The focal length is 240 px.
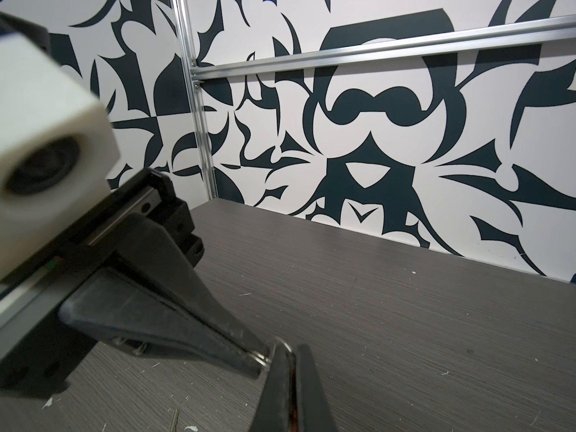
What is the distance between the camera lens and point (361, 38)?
523 mm

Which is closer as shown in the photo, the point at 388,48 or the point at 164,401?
the point at 164,401

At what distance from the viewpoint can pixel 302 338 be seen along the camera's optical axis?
38.3cm

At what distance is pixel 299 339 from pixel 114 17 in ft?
2.678

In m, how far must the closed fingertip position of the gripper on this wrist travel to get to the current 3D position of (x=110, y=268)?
0.084

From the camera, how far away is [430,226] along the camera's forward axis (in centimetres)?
57.8

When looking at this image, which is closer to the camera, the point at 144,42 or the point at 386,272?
the point at 386,272

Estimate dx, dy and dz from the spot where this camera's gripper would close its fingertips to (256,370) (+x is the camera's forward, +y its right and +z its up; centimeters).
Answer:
(0.8, -1.7, -1.0)

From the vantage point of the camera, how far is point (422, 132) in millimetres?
526

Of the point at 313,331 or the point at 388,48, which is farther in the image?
the point at 388,48

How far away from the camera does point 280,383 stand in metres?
0.073

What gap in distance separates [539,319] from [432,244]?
0.230 metres

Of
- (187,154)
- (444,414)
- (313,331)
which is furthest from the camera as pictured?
(187,154)

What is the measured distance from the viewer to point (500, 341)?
358mm

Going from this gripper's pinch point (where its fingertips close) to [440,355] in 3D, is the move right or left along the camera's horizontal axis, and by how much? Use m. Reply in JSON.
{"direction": "right", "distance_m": 0.221}

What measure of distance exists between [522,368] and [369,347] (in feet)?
0.676

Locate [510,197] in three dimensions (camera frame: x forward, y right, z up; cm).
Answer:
(48.1, 45.9, 3.6)

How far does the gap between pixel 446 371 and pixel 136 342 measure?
1.279 ft

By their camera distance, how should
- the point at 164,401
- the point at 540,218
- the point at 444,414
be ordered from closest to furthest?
1. the point at 444,414
2. the point at 164,401
3. the point at 540,218

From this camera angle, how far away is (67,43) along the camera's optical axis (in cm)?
56.1

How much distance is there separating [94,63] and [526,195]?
3.305 ft

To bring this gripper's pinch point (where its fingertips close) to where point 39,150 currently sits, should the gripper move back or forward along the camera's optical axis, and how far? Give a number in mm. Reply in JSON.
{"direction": "back", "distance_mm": 39}

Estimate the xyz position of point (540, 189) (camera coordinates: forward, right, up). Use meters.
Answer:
(0.453, 0.492, 0.048)

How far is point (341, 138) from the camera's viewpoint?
2.052 ft

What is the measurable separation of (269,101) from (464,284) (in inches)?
25.13

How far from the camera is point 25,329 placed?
0.086 meters

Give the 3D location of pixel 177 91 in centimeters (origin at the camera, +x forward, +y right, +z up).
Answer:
(78.6, -35.2, 37.2)
